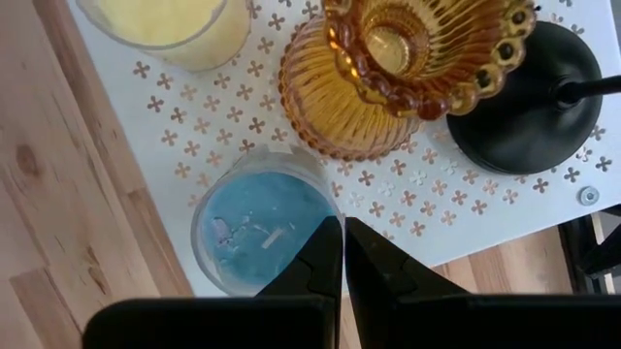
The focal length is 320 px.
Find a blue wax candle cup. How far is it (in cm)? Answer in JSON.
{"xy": [264, 213], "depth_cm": 10.6}
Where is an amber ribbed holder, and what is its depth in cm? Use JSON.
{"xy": [370, 71], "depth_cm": 6.0}
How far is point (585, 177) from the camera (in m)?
0.153
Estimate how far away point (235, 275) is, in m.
0.110
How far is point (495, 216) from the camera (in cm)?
15.4
